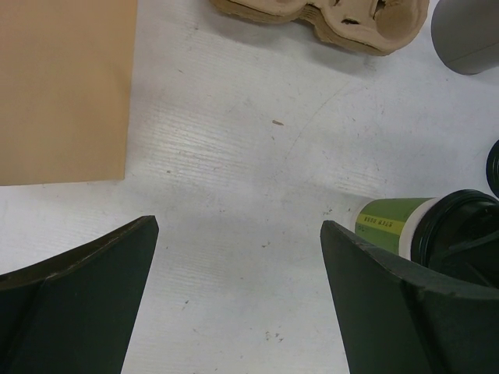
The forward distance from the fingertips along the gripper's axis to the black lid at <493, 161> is 7.6 inches.
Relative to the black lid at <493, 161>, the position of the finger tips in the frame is lower.
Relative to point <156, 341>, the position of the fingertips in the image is higher.
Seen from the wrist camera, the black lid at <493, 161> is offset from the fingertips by 12.3 inches right.
